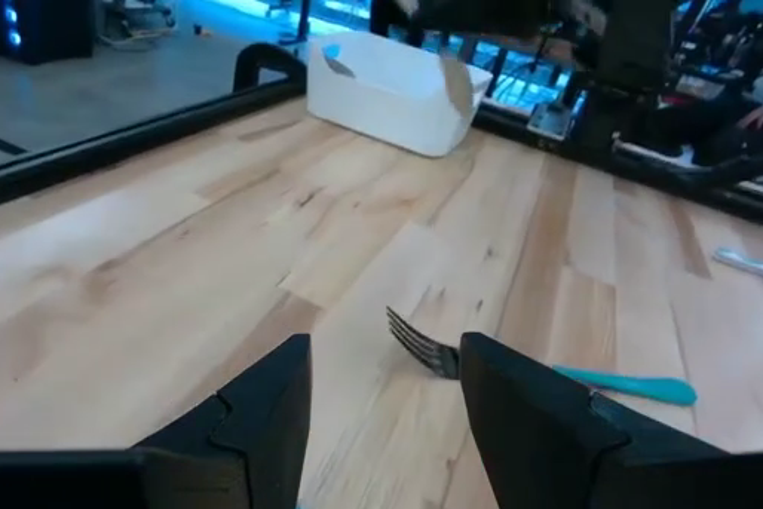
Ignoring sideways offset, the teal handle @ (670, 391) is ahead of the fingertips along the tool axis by 15.6 cm.
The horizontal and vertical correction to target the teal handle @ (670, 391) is 19.2 cm to the right and 11.5 cm down.
